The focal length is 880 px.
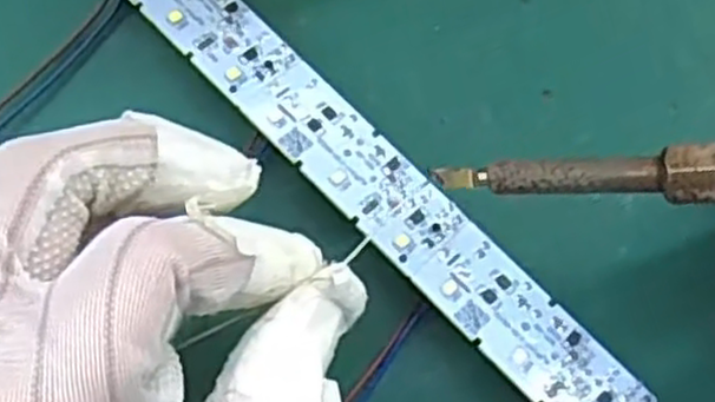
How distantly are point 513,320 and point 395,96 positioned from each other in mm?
72

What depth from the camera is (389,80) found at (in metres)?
0.252

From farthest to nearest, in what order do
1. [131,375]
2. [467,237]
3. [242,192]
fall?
1. [467,237]
2. [242,192]
3. [131,375]

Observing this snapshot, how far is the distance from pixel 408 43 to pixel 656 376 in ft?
0.375

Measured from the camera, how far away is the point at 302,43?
25.4 cm

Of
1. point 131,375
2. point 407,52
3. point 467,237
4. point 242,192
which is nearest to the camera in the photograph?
point 131,375

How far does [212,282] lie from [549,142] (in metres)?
0.119

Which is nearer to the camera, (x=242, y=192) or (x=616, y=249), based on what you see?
(x=242, y=192)

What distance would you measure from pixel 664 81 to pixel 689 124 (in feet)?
0.046

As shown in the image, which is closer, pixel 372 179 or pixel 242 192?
pixel 242 192

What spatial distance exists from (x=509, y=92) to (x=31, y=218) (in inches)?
5.55

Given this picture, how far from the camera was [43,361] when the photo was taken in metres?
0.147

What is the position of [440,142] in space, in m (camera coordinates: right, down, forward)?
(0.024, -0.017, 0.249)

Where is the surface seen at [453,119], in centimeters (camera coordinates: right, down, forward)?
(2.7, -2.3, 25.0)

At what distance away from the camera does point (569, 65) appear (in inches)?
9.91

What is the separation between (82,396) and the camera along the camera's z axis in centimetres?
14.7

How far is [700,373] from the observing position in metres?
0.232

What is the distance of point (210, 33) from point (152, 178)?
0.081 metres

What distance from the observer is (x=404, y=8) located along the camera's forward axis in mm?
259

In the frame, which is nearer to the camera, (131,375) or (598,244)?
(131,375)

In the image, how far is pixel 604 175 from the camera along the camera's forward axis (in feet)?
0.627

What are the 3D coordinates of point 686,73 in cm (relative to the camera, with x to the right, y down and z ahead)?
(9.4, -3.7, 25.0)

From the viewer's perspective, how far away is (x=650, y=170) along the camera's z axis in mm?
187
